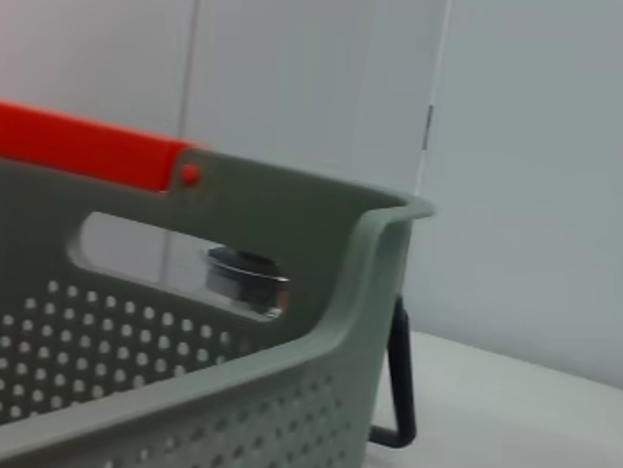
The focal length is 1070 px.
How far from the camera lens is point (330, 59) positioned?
811 mm

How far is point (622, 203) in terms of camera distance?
903mm

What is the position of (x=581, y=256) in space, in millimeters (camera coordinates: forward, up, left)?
(924, -20, -235)

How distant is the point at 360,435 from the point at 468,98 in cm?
64.0

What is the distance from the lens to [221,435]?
278 mm

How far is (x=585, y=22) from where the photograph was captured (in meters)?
0.910

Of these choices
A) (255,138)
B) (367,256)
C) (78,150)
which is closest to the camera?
(367,256)

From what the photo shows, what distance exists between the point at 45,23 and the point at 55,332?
170 mm

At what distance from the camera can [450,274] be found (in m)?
0.987

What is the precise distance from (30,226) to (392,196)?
180 mm

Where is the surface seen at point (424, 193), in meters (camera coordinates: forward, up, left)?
(0.994, 0.038, -0.105)

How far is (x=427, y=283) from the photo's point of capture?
99.9cm

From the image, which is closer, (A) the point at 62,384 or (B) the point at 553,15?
(A) the point at 62,384

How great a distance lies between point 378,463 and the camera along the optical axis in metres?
0.644

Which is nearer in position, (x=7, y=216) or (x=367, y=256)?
(x=367, y=256)

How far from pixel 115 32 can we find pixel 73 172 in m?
0.152

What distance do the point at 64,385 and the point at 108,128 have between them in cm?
11.5

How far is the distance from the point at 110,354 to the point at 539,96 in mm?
571

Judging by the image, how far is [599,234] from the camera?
0.914m

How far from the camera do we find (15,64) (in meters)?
0.550

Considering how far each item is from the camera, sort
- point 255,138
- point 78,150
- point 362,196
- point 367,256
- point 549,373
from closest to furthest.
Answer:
point 367,256, point 362,196, point 78,150, point 255,138, point 549,373

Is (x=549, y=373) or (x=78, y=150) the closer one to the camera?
(x=78, y=150)

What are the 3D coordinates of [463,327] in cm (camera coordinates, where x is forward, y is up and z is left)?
(98.4, -8.7, -14.0)
